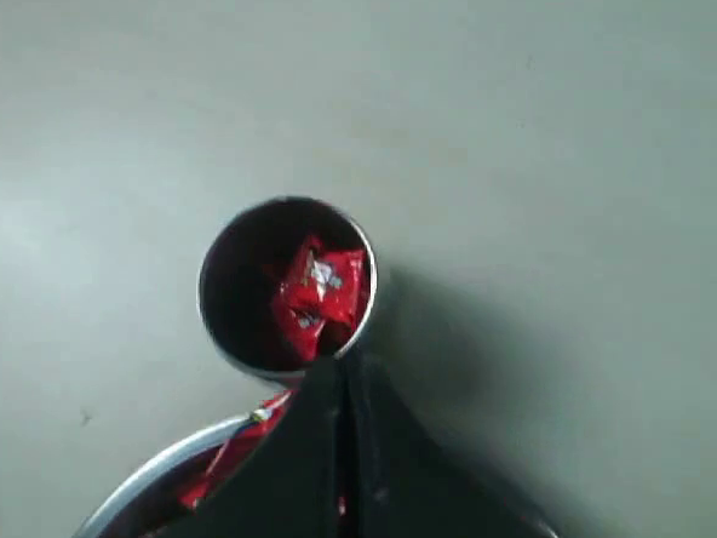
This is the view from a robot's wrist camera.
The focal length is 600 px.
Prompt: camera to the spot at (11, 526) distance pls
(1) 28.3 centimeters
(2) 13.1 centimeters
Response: (1) 28.3 centimeters

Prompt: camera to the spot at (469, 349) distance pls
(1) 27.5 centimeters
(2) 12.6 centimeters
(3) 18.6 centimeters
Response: (1) 27.5 centimeters

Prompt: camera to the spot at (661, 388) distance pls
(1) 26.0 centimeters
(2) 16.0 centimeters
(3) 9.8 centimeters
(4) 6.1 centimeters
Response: (1) 26.0 centimeters

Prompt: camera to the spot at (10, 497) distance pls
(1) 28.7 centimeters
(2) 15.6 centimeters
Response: (1) 28.7 centimeters

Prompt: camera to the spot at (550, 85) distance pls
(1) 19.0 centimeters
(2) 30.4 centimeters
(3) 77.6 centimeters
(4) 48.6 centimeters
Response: (2) 30.4 centimeters

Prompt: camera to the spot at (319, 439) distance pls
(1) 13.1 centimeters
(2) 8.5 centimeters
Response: (2) 8.5 centimeters

